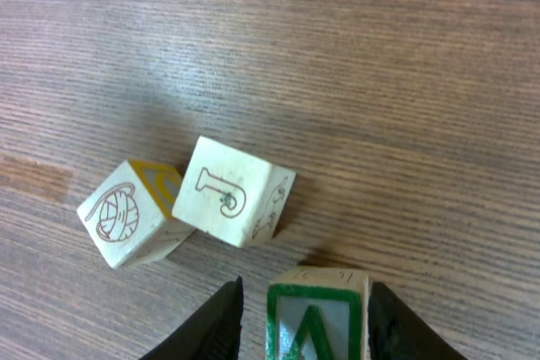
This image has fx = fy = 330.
Q: Fingertips to the round drawing: how far? A rough figure will do. Say it as you would aloud.
A: eight centimetres
